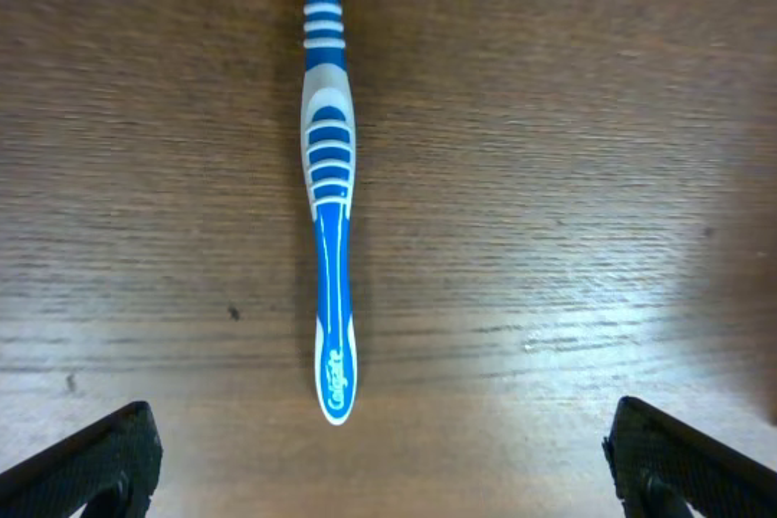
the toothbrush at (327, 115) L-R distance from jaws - Left by 13 mm.
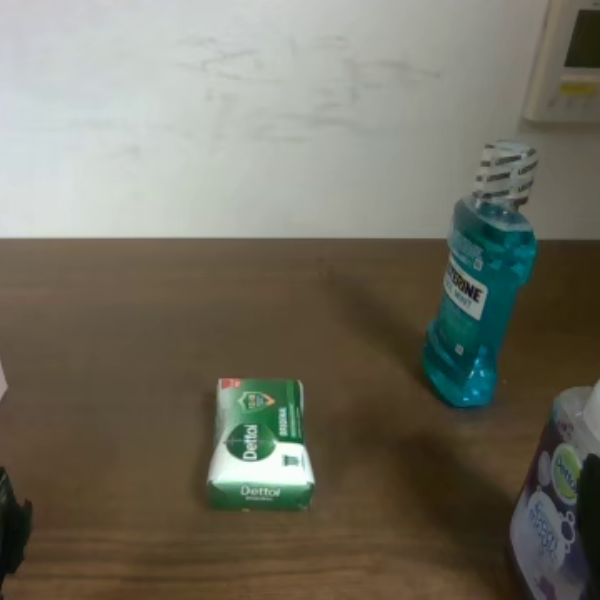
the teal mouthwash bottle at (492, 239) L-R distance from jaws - Right by 130 mm.
